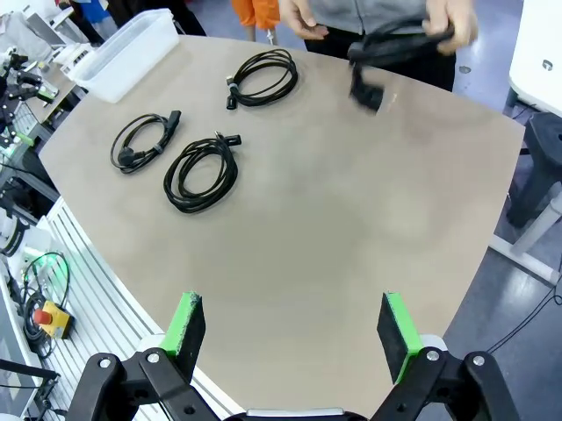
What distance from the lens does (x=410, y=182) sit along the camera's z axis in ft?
1.420

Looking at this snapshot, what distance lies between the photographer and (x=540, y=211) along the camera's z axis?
108.7 cm

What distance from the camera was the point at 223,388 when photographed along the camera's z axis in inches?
14.82

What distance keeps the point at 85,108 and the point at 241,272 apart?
831 millimetres

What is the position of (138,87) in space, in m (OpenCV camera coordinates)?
(-0.410, -0.368, 0.788)

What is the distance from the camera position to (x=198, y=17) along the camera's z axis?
2.891 m

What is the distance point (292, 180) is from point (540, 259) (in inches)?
49.00

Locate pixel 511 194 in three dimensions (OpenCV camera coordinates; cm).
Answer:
(104.4, -10.2, 118.4)

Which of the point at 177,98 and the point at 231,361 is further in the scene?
the point at 177,98

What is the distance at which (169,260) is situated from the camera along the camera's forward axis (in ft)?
1.611

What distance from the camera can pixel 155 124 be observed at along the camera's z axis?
671 millimetres

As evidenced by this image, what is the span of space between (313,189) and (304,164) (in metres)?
0.049

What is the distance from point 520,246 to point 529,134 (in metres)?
0.434

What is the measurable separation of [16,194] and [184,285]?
2404mm

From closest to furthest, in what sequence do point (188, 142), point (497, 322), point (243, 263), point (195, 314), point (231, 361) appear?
1. point (195, 314)
2. point (231, 361)
3. point (243, 263)
4. point (188, 142)
5. point (497, 322)

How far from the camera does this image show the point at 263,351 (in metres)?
0.387

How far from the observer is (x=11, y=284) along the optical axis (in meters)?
0.811

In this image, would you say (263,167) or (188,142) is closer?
(263,167)

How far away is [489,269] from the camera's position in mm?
1100

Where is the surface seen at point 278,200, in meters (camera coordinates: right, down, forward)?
(-0.006, -0.024, 0.482)

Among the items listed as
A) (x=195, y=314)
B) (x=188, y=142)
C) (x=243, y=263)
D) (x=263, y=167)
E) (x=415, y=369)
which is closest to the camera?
(x=415, y=369)

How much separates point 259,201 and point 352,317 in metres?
0.226

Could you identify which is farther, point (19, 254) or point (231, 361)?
point (19, 254)
